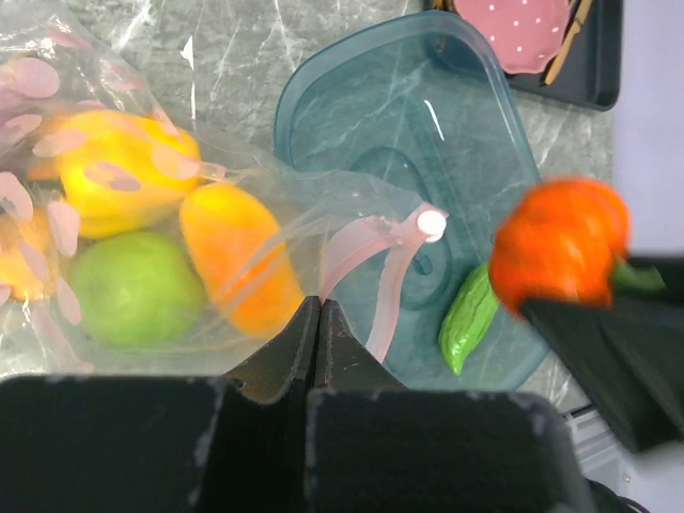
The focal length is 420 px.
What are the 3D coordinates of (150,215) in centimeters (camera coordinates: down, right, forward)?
(-2.8, -12.1, 26.5)

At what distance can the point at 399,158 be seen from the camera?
44.2cm

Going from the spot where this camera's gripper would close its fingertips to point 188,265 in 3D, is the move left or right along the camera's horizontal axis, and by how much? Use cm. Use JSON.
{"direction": "left", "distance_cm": 9.0}

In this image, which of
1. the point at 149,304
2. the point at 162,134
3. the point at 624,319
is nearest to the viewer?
the point at 624,319

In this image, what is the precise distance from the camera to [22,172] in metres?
0.26

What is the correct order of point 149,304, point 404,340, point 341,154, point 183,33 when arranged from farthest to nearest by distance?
point 404,340 > point 341,154 > point 183,33 > point 149,304

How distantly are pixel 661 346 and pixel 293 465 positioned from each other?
17.1 cm

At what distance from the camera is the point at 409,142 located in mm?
448

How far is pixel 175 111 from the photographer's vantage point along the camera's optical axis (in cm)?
34.0

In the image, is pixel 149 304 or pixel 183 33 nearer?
pixel 149 304

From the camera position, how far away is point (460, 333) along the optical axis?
1.461ft

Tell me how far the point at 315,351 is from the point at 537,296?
0.428 ft

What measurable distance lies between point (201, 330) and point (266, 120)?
20.1cm

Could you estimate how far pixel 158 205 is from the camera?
266 mm

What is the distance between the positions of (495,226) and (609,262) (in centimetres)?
33.3

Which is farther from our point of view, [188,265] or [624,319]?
[188,265]

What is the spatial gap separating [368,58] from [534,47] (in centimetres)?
23.8

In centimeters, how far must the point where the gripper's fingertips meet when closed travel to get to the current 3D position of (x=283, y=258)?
12.1

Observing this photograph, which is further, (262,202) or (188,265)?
(262,202)

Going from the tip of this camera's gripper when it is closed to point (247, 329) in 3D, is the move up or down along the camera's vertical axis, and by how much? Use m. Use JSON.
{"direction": "down", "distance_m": 0.028}

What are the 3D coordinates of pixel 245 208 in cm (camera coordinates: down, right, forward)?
(-3.3, -6.2, 27.5)

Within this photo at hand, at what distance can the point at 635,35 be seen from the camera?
624 millimetres

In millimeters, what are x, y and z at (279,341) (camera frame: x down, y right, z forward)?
(20, -15, 101)

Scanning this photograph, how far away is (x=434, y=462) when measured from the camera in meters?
0.03

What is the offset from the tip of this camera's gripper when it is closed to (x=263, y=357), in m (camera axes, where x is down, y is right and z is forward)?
(0.004, -0.011, -0.059)

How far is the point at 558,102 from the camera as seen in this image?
0.56m

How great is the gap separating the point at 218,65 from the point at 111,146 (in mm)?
136
